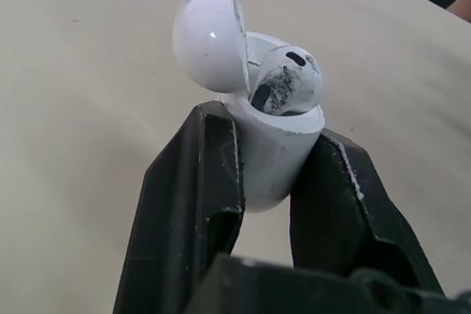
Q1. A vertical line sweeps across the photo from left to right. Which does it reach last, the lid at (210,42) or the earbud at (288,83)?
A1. the earbud

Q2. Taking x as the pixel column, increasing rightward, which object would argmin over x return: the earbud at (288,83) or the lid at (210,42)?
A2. the lid

